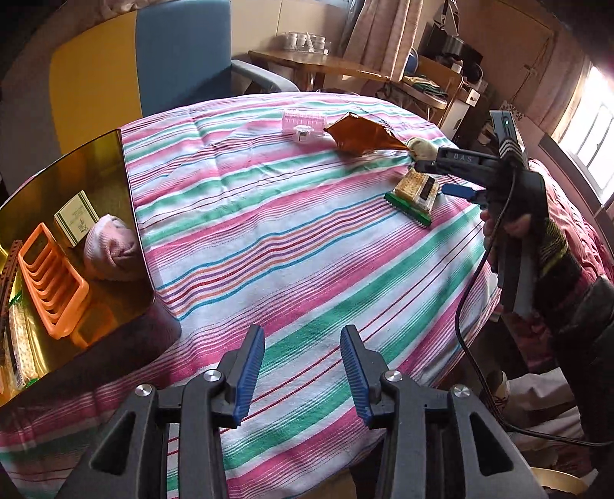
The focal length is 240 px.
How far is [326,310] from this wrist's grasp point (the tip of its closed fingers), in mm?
41

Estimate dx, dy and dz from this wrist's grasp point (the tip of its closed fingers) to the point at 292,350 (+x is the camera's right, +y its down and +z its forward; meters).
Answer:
(-0.006, 0.019, 0.016)

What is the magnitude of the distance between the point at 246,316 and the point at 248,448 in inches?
3.48

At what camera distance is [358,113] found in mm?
411

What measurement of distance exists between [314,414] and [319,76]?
1.587 m

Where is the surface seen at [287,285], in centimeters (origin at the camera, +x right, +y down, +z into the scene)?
(-1.0, 1.2, 17.3)

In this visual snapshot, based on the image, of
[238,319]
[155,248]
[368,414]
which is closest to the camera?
[368,414]

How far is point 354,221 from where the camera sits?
0.224m

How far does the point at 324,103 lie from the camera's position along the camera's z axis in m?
0.410

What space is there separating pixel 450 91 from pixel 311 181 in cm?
197.0

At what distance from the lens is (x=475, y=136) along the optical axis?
155.9cm

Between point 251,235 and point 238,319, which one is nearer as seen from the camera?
point 238,319

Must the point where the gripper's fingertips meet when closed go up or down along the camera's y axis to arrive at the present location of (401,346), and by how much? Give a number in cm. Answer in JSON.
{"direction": "down", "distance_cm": 2.3}

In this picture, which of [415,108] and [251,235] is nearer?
[251,235]

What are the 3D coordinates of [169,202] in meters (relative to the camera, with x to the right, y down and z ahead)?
(-0.133, -0.067, 0.205)

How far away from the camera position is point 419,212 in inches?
9.25

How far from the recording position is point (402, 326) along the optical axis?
0.167 meters

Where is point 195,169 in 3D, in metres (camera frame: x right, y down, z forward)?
(-0.123, -0.115, 0.236)

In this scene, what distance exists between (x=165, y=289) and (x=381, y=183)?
0.265 meters

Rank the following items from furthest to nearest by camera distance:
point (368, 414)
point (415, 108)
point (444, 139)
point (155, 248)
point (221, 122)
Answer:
1. point (415, 108)
2. point (444, 139)
3. point (221, 122)
4. point (155, 248)
5. point (368, 414)

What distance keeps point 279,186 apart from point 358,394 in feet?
0.696

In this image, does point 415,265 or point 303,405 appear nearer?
point 303,405

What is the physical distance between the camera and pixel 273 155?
27.2 centimetres

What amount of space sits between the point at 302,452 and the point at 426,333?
0.426 ft

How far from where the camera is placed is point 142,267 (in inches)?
5.08

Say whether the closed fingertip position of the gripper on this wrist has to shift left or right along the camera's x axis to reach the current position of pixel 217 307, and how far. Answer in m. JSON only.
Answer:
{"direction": "left", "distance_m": 0.058}

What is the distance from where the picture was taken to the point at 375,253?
0.666 feet
